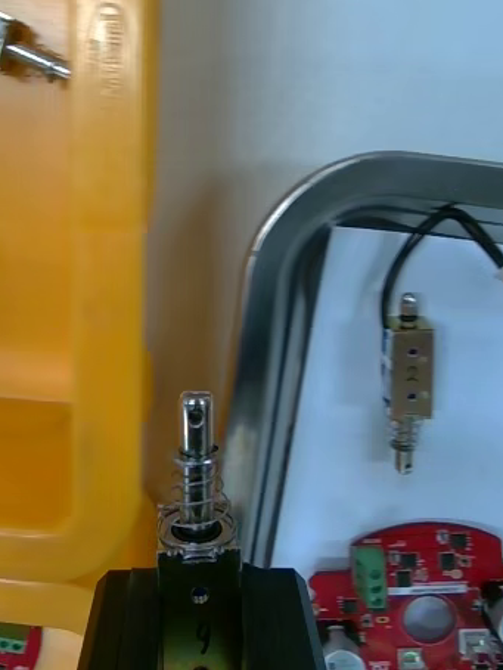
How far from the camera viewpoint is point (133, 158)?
0.12 meters

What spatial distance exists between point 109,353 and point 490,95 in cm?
13.8

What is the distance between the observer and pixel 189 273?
19.2 cm

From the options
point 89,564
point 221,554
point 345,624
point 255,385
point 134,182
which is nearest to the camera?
point 221,554

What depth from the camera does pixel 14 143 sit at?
0.18m

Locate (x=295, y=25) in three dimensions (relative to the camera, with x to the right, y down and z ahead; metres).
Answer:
(0.013, -0.092, 0.170)

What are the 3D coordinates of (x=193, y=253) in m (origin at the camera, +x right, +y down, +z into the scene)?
(-0.019, -0.027, 0.190)

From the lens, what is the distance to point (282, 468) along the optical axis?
21.1 centimetres

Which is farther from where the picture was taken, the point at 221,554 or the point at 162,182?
the point at 162,182

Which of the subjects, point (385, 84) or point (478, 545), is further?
point (478, 545)

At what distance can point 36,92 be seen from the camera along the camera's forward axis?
0.17 meters

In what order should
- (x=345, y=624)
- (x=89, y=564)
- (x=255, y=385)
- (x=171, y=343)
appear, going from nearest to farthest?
(x=89, y=564), (x=255, y=385), (x=171, y=343), (x=345, y=624)

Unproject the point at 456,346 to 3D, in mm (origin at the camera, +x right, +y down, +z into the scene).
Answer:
(68, 3, 198)

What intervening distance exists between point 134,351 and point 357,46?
0.12 meters

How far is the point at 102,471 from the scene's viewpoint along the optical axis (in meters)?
0.14

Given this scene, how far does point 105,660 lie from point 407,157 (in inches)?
5.21

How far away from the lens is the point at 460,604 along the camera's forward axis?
0.22 meters

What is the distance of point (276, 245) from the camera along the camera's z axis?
160 mm

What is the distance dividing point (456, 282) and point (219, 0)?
0.11 meters

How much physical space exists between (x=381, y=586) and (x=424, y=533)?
2.5 cm

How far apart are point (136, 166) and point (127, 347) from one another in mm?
40

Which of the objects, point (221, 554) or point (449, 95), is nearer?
point (221, 554)

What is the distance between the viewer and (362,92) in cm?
17.6
